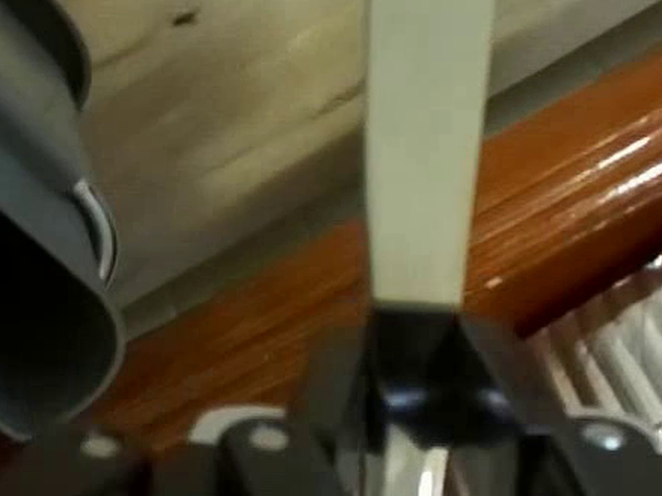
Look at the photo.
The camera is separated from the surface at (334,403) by 13.9 centimeters.
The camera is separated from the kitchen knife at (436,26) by 14.3 centimeters.
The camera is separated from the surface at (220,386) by 33.2 centimeters.
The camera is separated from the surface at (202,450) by 12.1 centimeters.
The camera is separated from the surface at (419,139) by 15.0 centimeters.
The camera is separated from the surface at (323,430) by 13.0 centimeters.
